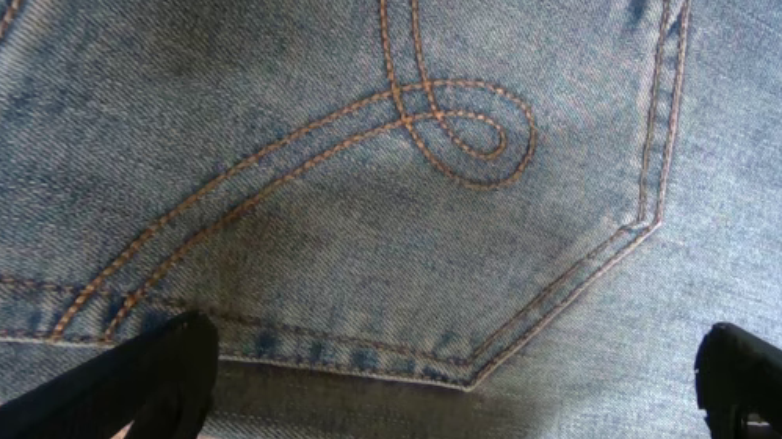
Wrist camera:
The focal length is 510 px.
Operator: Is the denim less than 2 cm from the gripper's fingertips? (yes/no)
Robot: no
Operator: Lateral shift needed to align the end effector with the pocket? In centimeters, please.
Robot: Looks like 0.9 cm to the left.
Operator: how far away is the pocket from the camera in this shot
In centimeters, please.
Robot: That's 11.8 cm.
